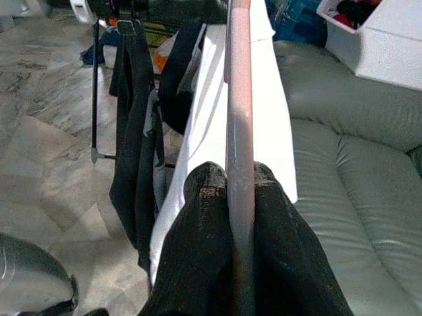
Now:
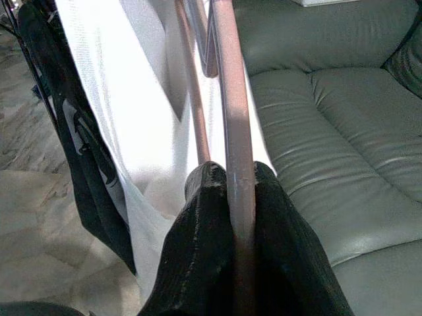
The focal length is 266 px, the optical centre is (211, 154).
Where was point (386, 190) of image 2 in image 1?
[376, 266]
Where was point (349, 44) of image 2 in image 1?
[383, 122]
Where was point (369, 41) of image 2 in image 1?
[403, 126]
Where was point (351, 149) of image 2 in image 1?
[356, 218]
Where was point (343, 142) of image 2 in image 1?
[351, 208]
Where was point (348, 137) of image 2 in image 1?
[356, 205]
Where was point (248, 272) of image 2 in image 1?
on the gripper
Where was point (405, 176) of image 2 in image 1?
[398, 260]
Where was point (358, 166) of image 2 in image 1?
[358, 235]
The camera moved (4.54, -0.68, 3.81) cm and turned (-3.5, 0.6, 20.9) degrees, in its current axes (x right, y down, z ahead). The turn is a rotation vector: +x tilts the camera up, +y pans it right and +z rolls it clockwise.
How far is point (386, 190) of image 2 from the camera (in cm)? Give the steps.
Match in image 1: (376, 266)
Lens distortion: small
With the camera's turn undone = (376, 266) rotated by (3.5, -0.6, -20.9) degrees = (395, 183)
Shift in x = 395 − 386 = 9 px, too small to triangulate
Depth ≈ 48.8 cm
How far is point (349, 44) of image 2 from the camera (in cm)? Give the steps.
Match in image 1: (383, 122)
Lens distortion: small
With the camera's turn undone = (383, 122) rotated by (3.5, -0.6, -20.9) degrees = (356, 46)
Shift in x = 356 − 349 = 7 px, too small to triangulate
Depth ≈ 78.0 cm
